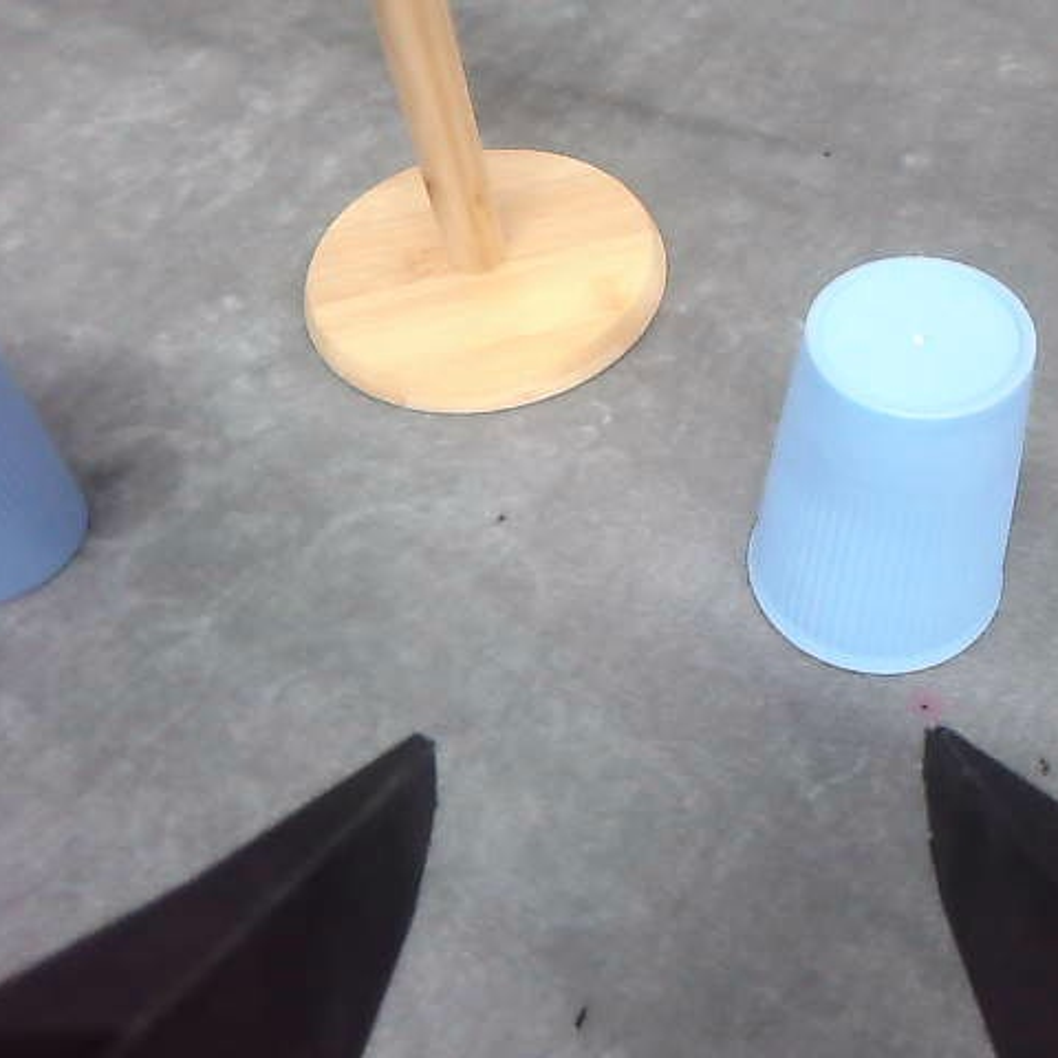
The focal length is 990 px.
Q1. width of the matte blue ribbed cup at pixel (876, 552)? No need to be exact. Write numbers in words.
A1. seven centimetres

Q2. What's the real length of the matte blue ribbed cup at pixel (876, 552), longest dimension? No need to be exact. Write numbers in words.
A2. thirteen centimetres

